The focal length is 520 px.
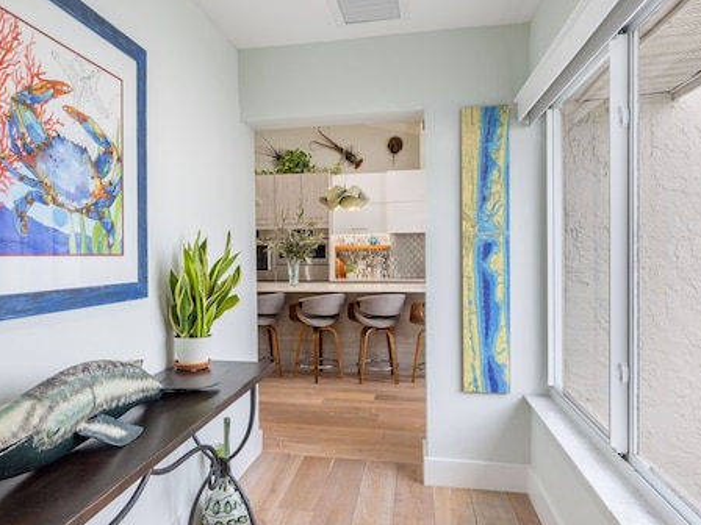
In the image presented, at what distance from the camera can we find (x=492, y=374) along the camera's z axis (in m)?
2.89

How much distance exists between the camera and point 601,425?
214 centimetres

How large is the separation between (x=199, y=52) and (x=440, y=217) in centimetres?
153

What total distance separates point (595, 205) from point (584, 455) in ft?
3.27

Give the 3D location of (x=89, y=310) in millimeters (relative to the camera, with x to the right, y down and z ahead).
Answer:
(-851, 156, 1619)

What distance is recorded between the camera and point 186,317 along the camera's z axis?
202cm

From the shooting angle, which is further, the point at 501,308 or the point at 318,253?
the point at 318,253

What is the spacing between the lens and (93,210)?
160 centimetres

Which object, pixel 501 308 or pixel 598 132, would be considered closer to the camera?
pixel 598 132

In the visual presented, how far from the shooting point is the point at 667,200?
1.65 meters

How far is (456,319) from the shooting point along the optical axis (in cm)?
294

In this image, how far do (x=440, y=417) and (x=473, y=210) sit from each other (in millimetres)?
1166

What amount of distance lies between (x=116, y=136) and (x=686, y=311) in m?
1.84

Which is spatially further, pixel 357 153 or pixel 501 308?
pixel 357 153

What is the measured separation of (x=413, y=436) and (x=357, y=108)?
88.8 inches

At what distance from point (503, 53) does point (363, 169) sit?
4.45 m

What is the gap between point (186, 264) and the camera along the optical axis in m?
2.01

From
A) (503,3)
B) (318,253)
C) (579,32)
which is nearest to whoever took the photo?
(579,32)

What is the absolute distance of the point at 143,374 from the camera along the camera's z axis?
1464mm

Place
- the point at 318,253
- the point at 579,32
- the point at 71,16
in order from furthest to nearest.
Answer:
the point at 318,253 > the point at 579,32 > the point at 71,16

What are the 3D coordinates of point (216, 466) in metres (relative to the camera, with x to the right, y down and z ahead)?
(-0.57, 0.87, 2.15)

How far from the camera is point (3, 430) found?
0.94 m

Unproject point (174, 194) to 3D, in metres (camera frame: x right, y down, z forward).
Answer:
(-0.78, -0.30, 2.23)
